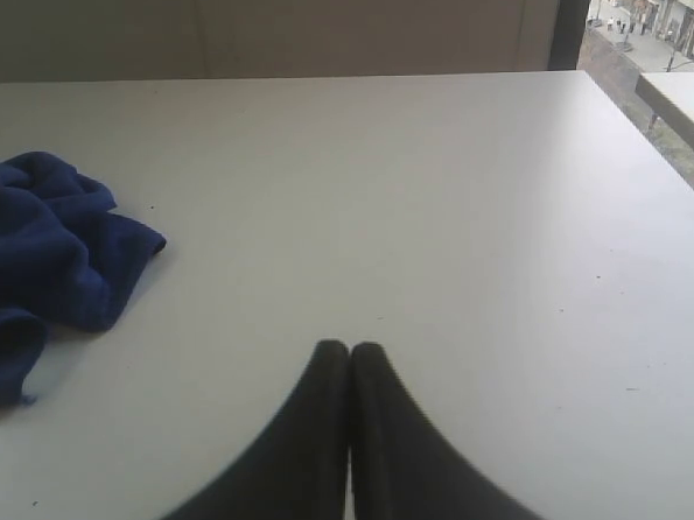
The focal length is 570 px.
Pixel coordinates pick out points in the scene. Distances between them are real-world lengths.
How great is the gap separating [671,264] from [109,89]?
2.074 feet

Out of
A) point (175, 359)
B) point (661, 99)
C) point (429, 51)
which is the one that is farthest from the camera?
point (429, 51)

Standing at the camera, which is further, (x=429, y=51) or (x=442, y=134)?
(x=429, y=51)

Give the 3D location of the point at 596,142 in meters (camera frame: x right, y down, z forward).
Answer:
(0.237, -0.112, 0.546)

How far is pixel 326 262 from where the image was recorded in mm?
414

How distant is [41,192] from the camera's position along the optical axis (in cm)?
40.6

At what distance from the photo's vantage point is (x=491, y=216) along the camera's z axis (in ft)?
1.490

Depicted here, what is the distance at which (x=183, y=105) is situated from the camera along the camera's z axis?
651 millimetres

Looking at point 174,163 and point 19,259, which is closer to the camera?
point 19,259

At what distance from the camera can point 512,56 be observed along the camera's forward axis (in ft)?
2.722

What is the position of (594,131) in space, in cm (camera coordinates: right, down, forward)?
(24.4, -12.8, 56.6)

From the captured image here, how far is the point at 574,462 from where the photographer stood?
0.284m

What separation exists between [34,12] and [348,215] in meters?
0.571

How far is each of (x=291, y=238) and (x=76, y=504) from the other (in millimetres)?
224

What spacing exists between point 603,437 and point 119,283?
30.2 centimetres

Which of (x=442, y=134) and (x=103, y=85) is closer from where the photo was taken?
(x=442, y=134)

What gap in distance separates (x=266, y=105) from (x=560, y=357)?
44.1cm

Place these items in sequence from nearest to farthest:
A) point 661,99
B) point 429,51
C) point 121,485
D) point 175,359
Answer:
point 121,485 < point 175,359 < point 661,99 < point 429,51

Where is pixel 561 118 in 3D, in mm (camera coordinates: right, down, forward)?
(222, -147, 593)

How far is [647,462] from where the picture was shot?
283 mm

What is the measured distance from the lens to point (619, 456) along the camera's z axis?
286mm

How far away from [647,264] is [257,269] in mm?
272

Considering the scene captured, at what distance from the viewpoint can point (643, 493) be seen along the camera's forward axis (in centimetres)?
27.0
